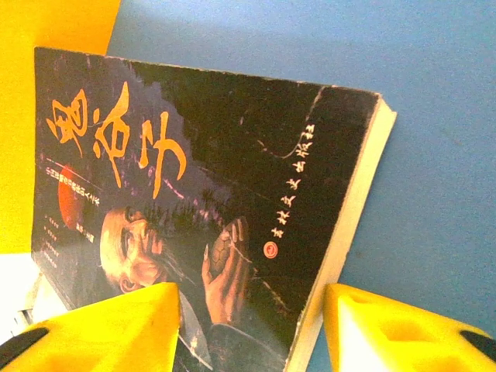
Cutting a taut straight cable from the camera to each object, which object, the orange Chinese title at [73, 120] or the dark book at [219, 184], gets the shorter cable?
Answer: The dark book
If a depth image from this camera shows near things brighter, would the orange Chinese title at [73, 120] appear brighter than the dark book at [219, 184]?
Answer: No
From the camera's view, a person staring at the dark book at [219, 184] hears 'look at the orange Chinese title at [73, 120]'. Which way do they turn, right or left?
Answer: Left
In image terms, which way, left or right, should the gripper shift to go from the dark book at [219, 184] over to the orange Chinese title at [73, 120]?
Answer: Left
